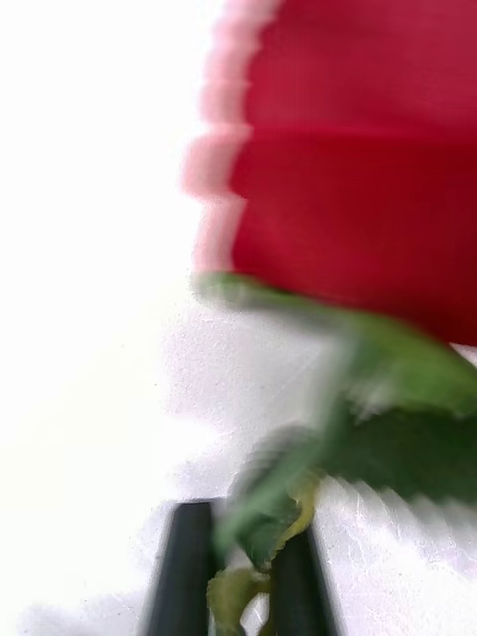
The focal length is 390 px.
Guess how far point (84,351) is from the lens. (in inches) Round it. 4 inches
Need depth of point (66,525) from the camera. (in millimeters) 104 millimeters
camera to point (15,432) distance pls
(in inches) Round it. 4 inches
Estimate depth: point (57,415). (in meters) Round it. 0.10 meters
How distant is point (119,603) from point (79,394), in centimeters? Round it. 6 centimeters
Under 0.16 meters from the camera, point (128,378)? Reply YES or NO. YES
